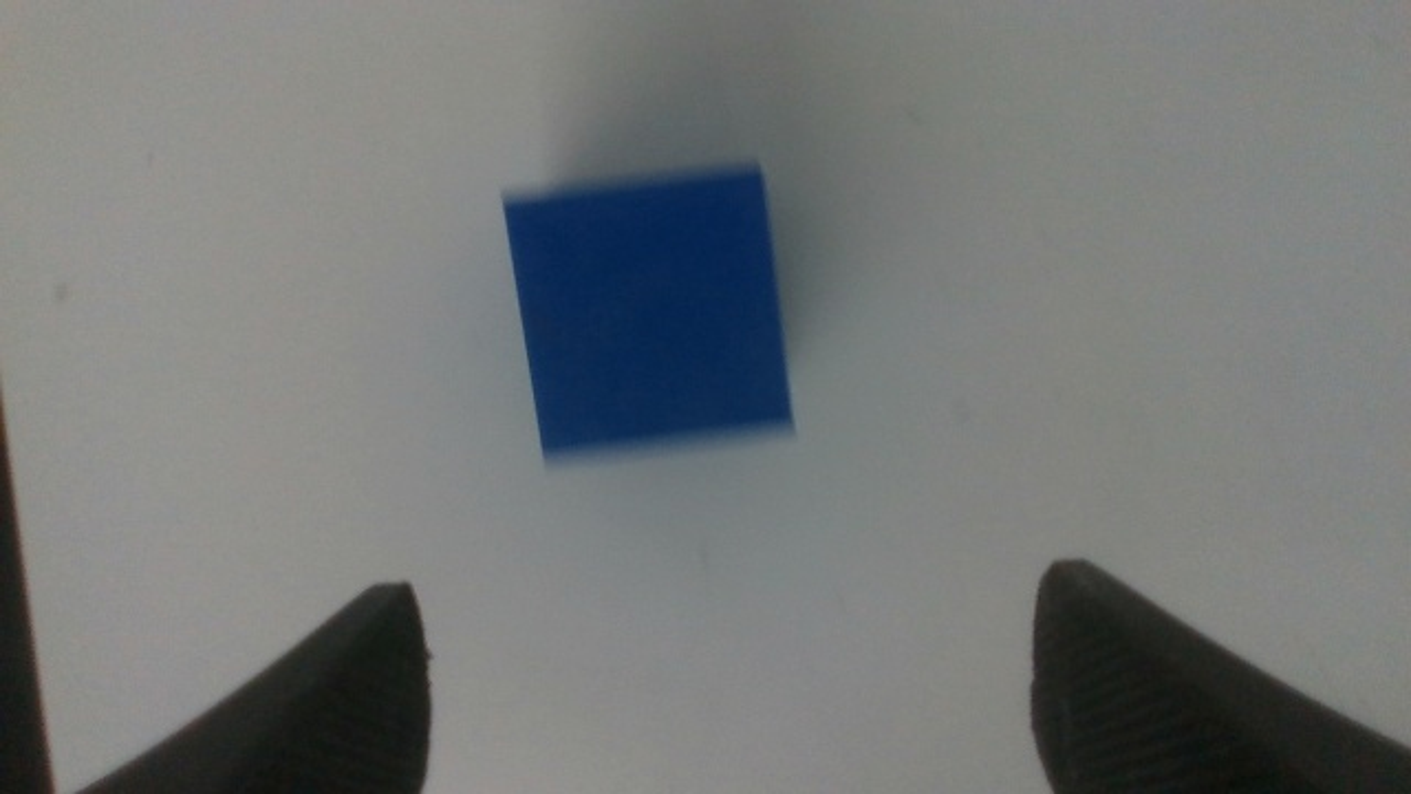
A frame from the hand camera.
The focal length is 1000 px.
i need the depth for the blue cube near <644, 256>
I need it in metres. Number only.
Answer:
0.186
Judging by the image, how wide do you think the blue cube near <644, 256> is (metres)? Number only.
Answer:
0.047
